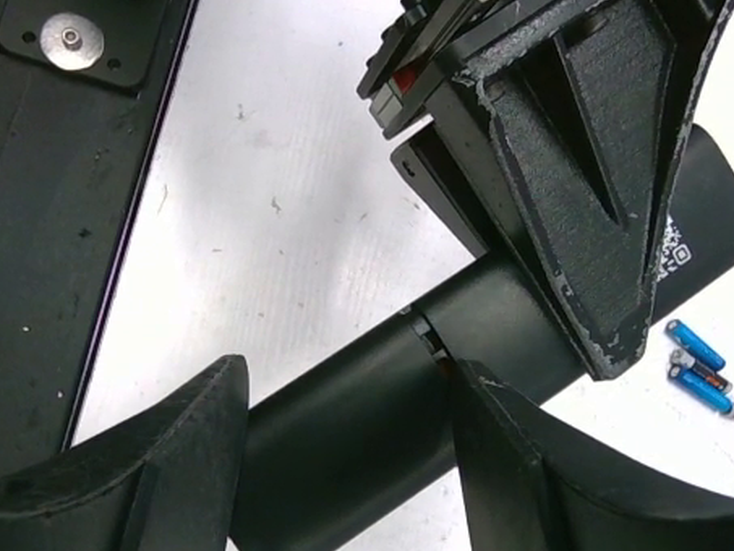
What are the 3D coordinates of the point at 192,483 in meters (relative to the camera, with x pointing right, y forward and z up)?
(-0.028, 0.100, -0.033)

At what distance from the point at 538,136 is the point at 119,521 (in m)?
0.115

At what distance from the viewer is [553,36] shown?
13.2cm

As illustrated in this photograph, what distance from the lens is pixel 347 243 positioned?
0.347 meters

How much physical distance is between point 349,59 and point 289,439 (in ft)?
0.893

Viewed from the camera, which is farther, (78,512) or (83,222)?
(83,222)

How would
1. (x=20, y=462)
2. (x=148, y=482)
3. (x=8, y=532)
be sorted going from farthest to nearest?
(x=20, y=462) → (x=148, y=482) → (x=8, y=532)

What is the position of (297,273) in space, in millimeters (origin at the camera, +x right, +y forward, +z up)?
(-37, 337, 1)

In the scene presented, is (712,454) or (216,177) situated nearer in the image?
(216,177)

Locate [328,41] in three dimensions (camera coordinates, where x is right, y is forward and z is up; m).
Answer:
(-0.022, 0.362, 0.131)

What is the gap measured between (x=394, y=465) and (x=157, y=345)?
0.197 m

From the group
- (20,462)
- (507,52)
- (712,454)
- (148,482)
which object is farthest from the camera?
(712,454)

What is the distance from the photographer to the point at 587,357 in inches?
5.95

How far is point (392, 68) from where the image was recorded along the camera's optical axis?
0.519 ft

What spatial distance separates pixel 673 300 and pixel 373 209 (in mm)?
211

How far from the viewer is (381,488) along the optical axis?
146mm

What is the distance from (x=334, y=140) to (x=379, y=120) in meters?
0.177

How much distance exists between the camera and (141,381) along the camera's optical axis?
0.306m

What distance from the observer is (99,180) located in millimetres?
315

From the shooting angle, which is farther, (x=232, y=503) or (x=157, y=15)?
(x=157, y=15)

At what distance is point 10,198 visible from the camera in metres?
0.301

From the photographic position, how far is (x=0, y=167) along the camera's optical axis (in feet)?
0.989

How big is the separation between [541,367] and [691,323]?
0.300 metres
